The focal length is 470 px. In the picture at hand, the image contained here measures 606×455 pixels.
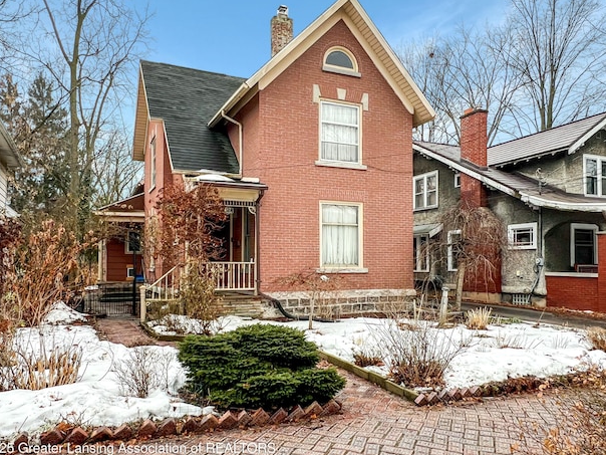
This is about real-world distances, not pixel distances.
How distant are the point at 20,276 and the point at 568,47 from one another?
28.9 m

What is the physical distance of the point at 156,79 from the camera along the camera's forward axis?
1706 cm

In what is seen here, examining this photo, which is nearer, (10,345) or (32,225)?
(10,345)

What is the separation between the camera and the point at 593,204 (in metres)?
14.5

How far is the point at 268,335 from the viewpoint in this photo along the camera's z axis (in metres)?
5.53

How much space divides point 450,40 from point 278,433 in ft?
102

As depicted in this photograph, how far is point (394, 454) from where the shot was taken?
399 cm

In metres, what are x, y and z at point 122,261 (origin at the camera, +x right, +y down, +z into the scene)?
(-8.38, 1.59, 21.92)

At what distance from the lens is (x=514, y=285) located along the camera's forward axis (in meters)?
16.9

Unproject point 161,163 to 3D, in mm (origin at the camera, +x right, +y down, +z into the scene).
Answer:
(-4645, -2102, 15423)

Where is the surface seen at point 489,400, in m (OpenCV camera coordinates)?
(2.26, 2.09, 5.71)

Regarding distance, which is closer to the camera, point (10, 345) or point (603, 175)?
point (10, 345)

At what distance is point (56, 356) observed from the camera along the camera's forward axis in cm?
528

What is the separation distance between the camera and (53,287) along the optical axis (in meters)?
7.58

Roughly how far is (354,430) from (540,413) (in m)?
2.22

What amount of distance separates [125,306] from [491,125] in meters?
24.0

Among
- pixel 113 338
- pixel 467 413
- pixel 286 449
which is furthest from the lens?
pixel 113 338

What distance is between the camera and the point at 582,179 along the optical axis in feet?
57.2

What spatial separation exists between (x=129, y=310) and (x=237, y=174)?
5.32m

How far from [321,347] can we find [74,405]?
14.7 feet

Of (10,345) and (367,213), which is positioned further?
(367,213)

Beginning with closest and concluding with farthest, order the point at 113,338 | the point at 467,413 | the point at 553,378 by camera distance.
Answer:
the point at 467,413 < the point at 553,378 < the point at 113,338

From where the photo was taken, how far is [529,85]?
2770 cm
